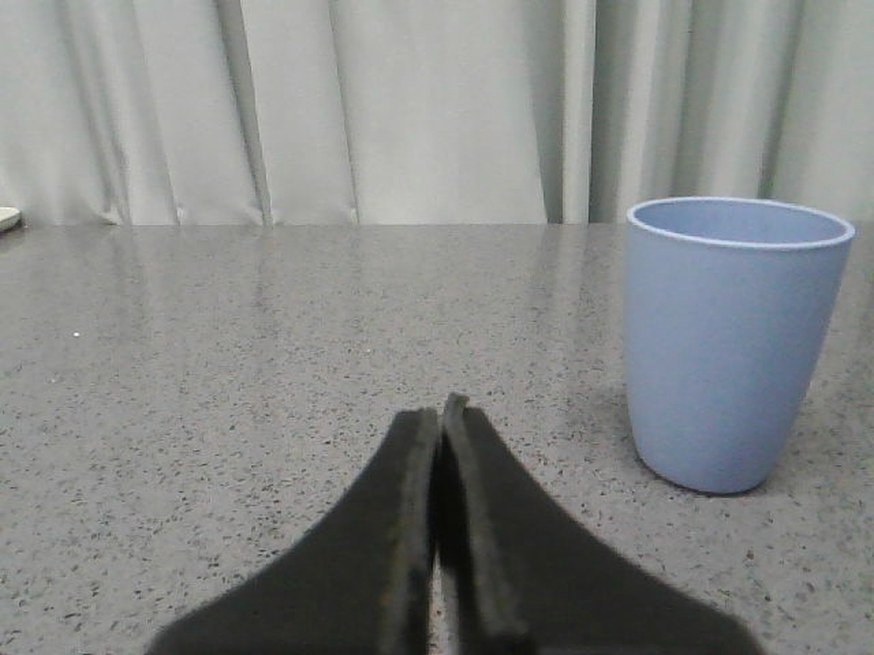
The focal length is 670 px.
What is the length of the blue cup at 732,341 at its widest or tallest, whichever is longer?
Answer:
I'd say 12.2 centimeters.
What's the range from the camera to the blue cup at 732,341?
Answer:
Around 23.4 centimeters.
